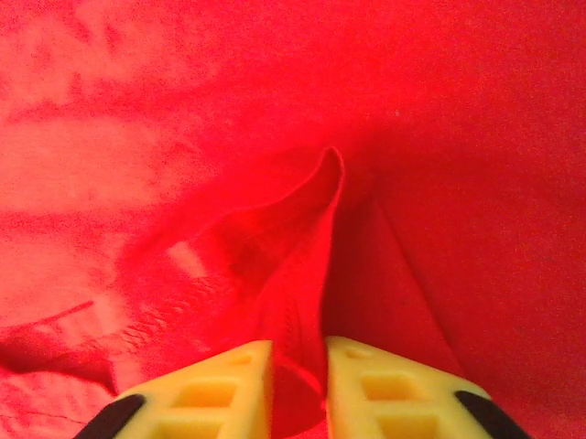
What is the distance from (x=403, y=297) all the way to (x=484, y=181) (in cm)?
3.5

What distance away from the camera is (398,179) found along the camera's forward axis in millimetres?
91

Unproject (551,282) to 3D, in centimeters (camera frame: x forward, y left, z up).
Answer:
(8.3, -6.0, -1.5)

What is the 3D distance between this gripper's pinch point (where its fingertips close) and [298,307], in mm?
12

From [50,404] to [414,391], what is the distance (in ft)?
0.432

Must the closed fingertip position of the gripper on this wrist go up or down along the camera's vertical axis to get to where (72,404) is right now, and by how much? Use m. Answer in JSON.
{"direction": "down", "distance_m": 0.030}

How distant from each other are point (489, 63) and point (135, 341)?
0.418 feet

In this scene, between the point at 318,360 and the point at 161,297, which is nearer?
the point at 318,360

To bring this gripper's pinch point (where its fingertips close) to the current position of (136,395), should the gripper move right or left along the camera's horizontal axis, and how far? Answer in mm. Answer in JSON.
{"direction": "left", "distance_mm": 30}

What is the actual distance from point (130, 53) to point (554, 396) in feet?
0.492

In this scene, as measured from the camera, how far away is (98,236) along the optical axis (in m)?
0.121

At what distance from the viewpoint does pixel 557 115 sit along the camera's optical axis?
80 millimetres

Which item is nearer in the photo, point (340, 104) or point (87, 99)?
point (340, 104)

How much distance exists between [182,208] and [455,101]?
0.081m

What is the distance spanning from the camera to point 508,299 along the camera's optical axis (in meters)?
0.086

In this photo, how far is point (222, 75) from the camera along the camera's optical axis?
0.102 meters

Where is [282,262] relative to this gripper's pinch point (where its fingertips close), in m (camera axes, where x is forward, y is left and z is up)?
(0.009, 0.004, 0.023)

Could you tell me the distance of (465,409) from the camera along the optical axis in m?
0.058

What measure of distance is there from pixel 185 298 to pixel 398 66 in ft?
0.290

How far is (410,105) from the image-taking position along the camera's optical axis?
0.290 feet

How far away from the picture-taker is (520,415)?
0.288 ft

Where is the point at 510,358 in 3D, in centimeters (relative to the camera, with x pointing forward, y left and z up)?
(8.7, -5.3, -3.4)

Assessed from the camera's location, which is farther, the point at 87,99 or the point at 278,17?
the point at 87,99

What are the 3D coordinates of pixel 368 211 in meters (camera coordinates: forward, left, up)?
(0.094, -0.020, 0.002)

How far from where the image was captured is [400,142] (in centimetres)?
9.0
